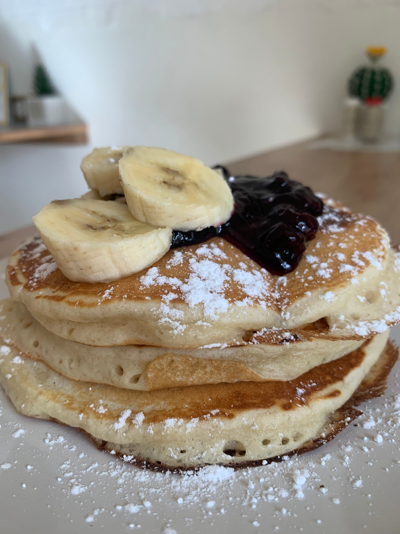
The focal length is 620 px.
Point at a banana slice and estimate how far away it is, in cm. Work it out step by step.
Position in the image: (99, 239)
Edges: (35, 225), (165, 252)
Span in the image = sqrt((165 - 35)^2 + (252 - 225)^2) = 133 px
Actual span ≈ 3.5 cm
Depth = focal length * actual span / span in the image = 620 * 3.5 / 133 = 16.3 cm
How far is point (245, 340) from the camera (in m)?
0.160
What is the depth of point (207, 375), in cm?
16.2
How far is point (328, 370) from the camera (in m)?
0.178
